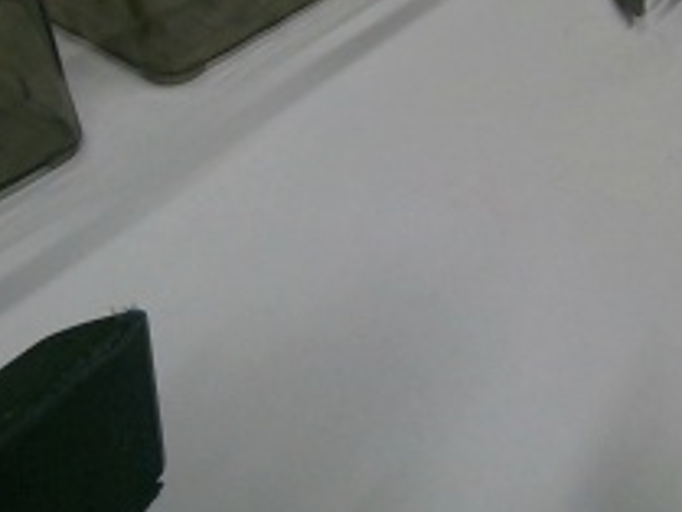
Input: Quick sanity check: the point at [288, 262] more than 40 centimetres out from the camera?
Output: No
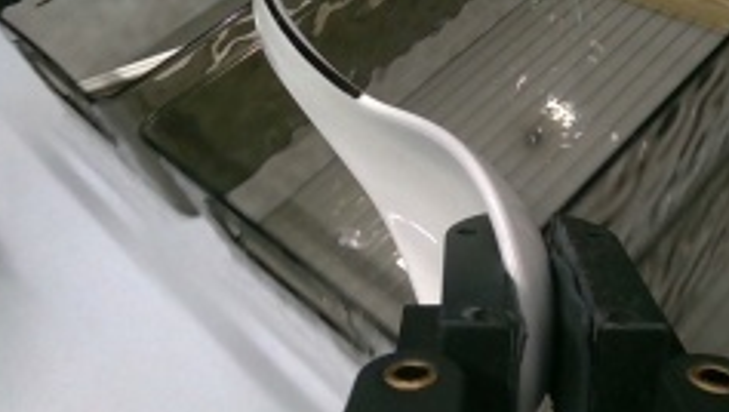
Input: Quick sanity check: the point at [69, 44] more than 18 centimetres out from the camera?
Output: Yes
